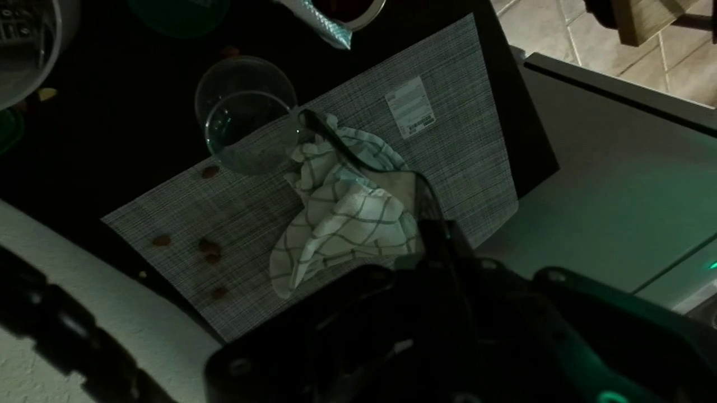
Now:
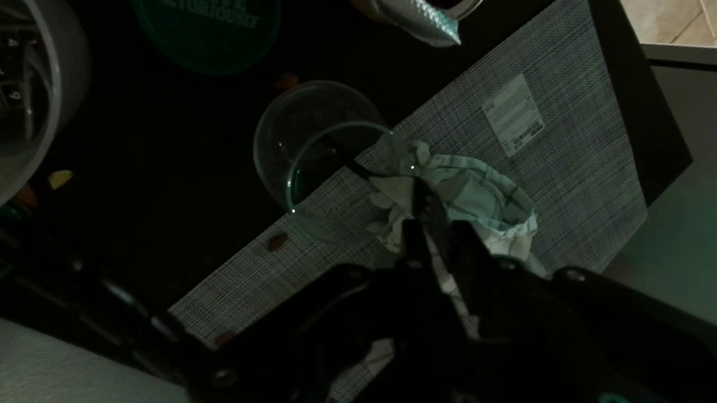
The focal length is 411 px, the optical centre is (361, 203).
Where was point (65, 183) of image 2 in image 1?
[50, 98]
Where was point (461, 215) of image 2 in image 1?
[350, 174]
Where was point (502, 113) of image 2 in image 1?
[401, 104]
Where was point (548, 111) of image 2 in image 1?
[439, 108]
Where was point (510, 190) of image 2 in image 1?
[399, 164]
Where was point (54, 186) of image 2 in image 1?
[41, 98]
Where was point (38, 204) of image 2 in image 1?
[28, 110]
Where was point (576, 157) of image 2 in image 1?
[460, 148]
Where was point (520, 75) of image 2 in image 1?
[417, 77]
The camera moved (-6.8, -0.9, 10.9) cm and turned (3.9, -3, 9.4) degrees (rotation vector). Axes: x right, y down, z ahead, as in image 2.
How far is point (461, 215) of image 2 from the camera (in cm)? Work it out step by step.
Match in image 1: (350, 174)
Lens distortion: small
Without the rotation = (350, 174) rotated by (-3.9, 3, -9.4) degrees = (369, 202)
Shift in x = 369 − 461 = -92 px
Pixels from centre = 369 − 361 = 8 px
Depth = (focal length × move right − pixels from centre × move ahead) / shift = (411 × (-6.8) − 8 × 10.9) / (-92) = (-2794.8 − 87.2) / (-92) = -2882 / (-92) = 31.3 cm
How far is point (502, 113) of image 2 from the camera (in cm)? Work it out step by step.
Match in image 1: (401, 104)
Lens distortion: small
Without the rotation = (401, 104) rotated by (-3.9, 3, -9.4) degrees = (408, 126)
Shift in x = 408 − 502 = -94 px
Pixels from centre = 408 − 361 = 47 px
Depth = (focal length × move right − pixels from centre × move ahead) / shift = (411 × (-6.8) − 47 × 10.9) / (-94) = (-2794.8 − 512.3) / (-94) = -3307.1 / (-94) = 35.2 cm
